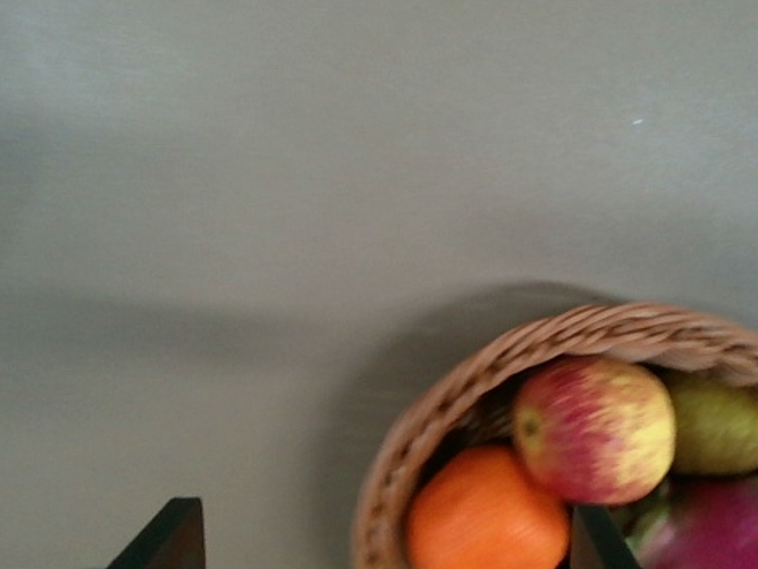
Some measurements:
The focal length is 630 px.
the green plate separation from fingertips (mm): Can't see any green plate
